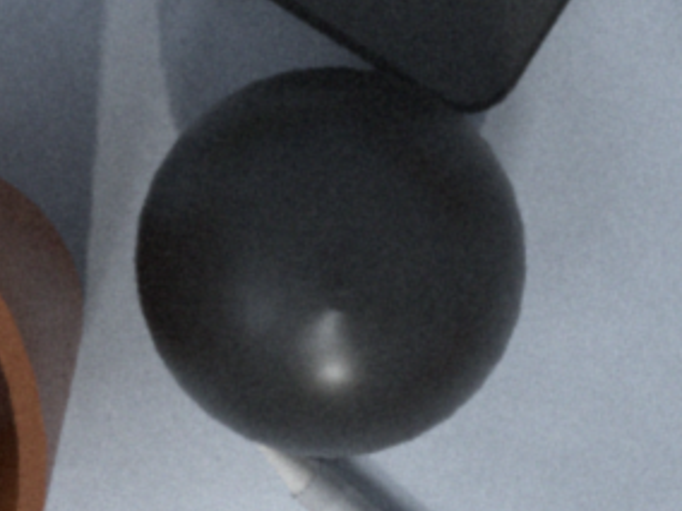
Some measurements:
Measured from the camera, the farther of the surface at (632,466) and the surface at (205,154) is the surface at (632,466).
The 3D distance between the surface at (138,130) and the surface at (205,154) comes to 2 inches.
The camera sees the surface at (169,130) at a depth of 7 inches.
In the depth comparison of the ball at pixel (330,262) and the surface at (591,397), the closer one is the ball at pixel (330,262).
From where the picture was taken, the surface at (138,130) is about 7 inches away.
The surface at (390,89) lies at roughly 5 inches from the camera.
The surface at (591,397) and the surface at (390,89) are 3 inches apart.
